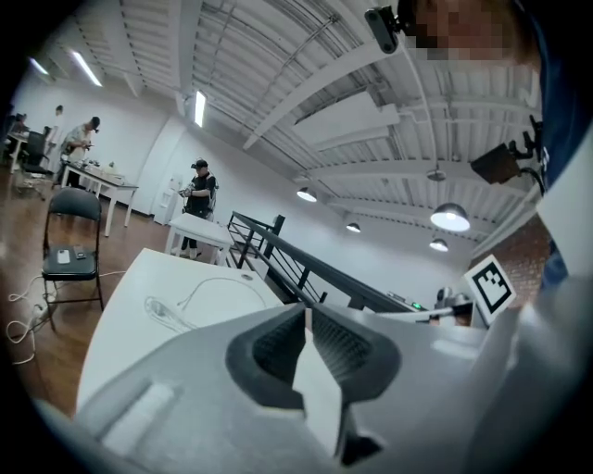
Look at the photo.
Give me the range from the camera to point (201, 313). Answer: Point (201, 313) sits about 322 mm away.
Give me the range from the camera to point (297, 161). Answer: Point (297, 161) sits about 3495 mm away.
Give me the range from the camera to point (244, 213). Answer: Point (244, 213) sits about 3539 mm away.
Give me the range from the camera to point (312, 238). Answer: Point (312, 238) sits about 4927 mm away.
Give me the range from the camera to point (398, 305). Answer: Point (398, 305) sits about 402 mm away.
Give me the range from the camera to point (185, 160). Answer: Point (185, 160) sits about 2465 mm away.
